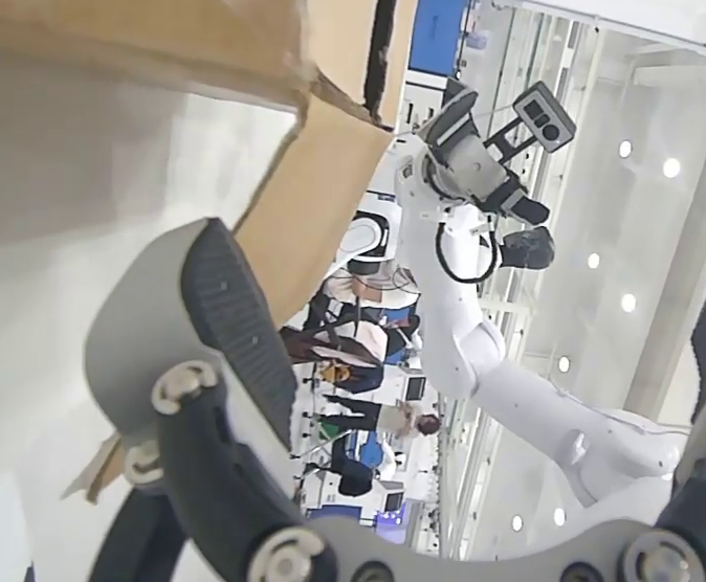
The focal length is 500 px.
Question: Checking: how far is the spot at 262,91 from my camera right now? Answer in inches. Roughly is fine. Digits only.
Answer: 5

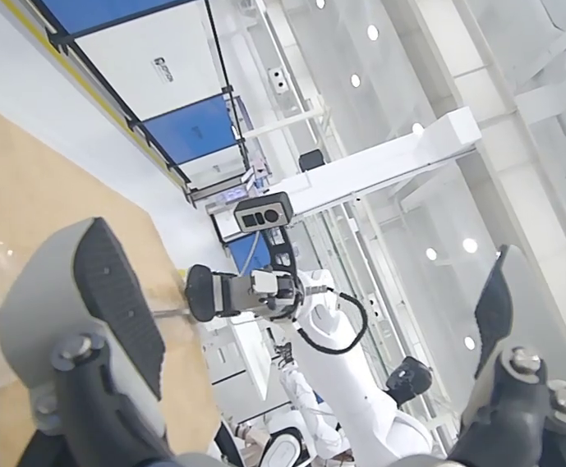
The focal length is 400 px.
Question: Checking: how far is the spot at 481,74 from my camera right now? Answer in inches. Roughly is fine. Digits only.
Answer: 168

